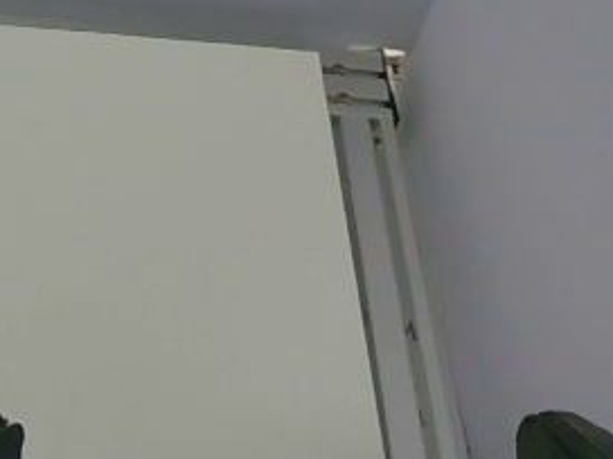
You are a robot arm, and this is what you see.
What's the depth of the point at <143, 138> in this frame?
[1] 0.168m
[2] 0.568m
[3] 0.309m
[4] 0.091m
2

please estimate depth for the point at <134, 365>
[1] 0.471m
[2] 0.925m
1

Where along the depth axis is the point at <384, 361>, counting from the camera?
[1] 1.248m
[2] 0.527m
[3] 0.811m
2

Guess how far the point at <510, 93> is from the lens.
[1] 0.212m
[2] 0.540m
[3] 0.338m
2

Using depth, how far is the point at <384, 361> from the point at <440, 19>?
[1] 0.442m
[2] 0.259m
2

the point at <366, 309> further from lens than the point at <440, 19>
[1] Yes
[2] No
2

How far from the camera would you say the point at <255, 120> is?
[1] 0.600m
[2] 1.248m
1

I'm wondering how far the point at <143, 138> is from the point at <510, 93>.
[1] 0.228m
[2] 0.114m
1

